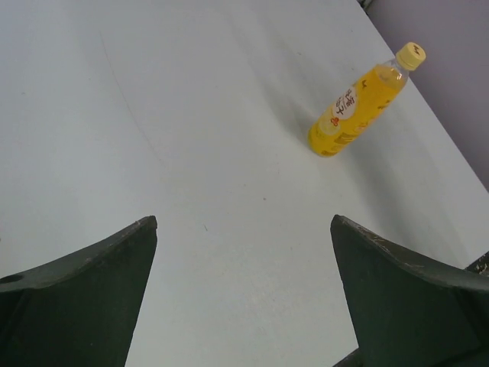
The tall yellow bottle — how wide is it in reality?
I'd estimate 5.9 centimetres.
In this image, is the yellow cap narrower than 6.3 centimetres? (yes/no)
yes
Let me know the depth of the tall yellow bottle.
Its depth is about 44.6 centimetres.
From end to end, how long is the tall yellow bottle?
21.9 centimetres or so.
